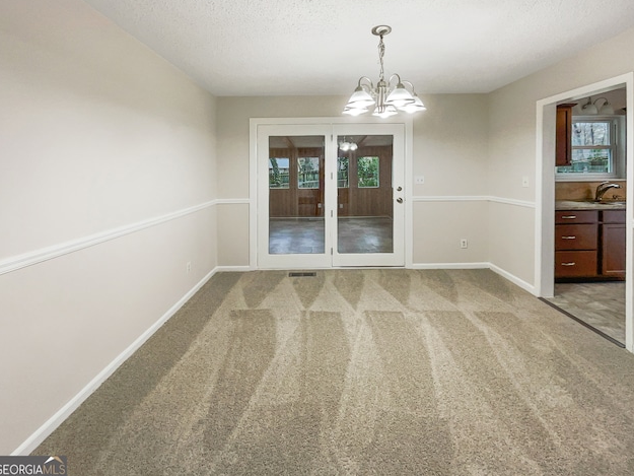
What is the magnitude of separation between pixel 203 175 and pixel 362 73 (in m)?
2.05

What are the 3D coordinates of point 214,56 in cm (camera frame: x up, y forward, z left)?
(151, 356, 85)

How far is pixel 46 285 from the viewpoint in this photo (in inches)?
80.6

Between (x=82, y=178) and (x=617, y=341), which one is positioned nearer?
(x=82, y=178)

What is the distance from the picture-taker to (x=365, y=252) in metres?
5.70

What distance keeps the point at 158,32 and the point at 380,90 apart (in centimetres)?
163

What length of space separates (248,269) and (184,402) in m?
3.34

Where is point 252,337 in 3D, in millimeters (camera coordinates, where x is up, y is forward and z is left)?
(-754, 3255, 492)

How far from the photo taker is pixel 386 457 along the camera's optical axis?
184 centimetres

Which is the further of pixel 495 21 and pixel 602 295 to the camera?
pixel 602 295

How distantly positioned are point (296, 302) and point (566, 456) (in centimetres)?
266

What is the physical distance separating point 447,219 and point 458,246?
1.23 ft

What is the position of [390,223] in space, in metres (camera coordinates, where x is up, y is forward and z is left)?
(0.19, 5.64, -0.96)

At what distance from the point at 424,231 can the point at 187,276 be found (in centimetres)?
305

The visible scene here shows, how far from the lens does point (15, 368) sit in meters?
1.84

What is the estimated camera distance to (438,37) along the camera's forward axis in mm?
3145

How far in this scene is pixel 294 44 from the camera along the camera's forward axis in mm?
3259

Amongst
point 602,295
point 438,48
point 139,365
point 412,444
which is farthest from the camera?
point 602,295

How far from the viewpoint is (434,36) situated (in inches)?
123

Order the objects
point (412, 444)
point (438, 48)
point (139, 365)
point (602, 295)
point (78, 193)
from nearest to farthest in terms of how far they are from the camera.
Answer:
point (412, 444) → point (78, 193) → point (139, 365) → point (438, 48) → point (602, 295)

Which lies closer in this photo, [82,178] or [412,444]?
[412,444]

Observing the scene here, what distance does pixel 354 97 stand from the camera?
118 inches

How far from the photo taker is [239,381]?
2544 mm
